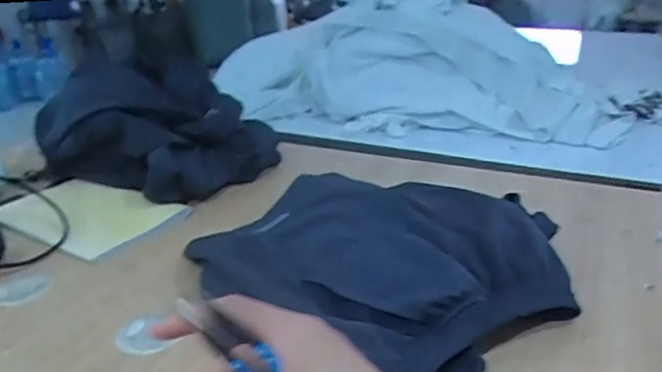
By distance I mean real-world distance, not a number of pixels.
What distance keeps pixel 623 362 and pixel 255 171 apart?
0.655 metres

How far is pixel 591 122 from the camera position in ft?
3.765

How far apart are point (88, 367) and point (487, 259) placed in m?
0.411

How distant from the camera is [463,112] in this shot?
1144 mm

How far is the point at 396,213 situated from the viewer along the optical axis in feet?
2.273

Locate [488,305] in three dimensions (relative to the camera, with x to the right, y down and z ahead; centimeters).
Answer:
(15.0, 11.4, 54.0)

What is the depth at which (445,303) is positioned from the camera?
1.721 ft

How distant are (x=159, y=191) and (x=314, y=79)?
22.03 inches

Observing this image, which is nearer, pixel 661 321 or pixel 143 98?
pixel 661 321

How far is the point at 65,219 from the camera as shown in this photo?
78.6 cm

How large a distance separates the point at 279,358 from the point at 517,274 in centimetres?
39.3

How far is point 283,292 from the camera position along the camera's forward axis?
0.559 metres

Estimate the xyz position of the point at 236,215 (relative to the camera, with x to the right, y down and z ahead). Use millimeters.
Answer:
(-140, 44, 837)

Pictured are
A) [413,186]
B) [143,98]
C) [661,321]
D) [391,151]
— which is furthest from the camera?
[391,151]

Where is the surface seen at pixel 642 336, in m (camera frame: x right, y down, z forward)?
(0.307, 0.148, 0.558)

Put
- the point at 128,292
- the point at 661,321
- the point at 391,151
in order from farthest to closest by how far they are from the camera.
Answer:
1. the point at 391,151
2. the point at 128,292
3. the point at 661,321

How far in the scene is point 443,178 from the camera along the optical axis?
104.3cm

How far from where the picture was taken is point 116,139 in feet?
2.891

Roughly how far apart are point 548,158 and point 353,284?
2.247 feet

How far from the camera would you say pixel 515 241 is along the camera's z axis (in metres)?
0.636

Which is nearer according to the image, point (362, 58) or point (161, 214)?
point (161, 214)

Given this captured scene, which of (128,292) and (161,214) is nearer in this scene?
(128,292)

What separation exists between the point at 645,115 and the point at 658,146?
82 millimetres
